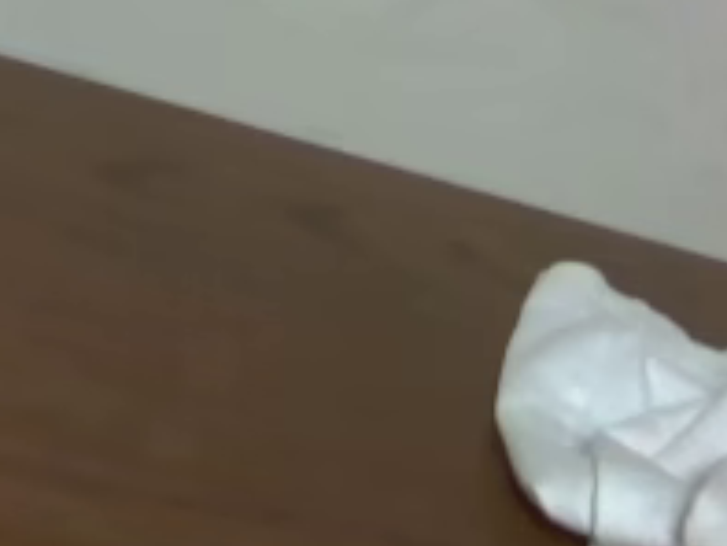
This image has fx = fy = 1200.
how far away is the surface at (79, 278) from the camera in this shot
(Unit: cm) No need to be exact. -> Around 44cm.
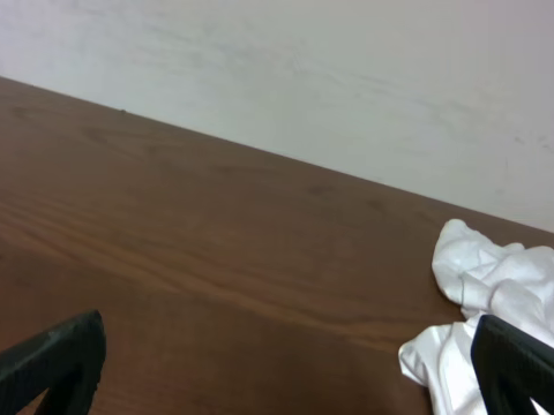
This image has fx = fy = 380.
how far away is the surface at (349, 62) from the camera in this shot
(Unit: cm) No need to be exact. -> Around 53cm.
